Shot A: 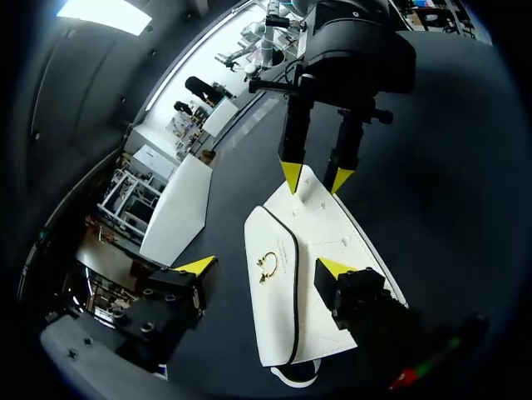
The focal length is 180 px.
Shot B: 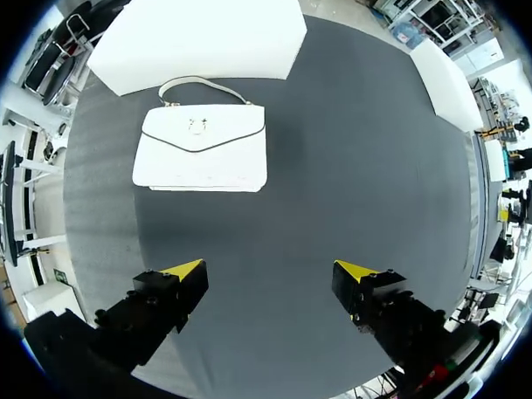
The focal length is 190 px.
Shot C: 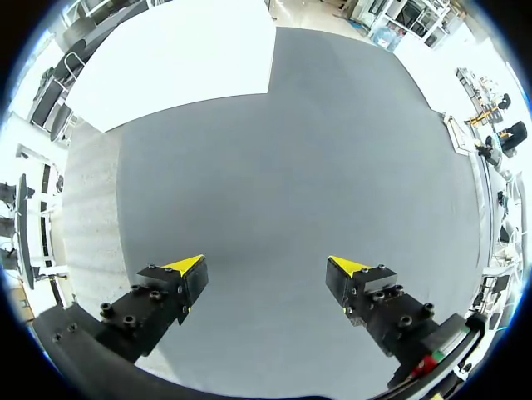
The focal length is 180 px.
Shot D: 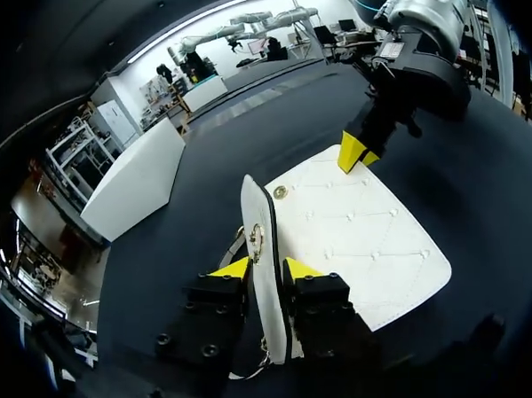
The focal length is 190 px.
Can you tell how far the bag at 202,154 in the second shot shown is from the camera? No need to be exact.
Close to 9in.
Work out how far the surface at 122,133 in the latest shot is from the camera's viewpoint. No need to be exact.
Approximately 124in.
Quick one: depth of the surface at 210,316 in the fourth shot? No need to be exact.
Looks like 3in.
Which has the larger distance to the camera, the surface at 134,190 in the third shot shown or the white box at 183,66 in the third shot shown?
The surface at 134,190 in the third shot shown.
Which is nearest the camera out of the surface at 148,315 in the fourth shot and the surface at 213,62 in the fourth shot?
the surface at 148,315 in the fourth shot
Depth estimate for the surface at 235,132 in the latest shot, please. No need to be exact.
Its depth is about 22in.
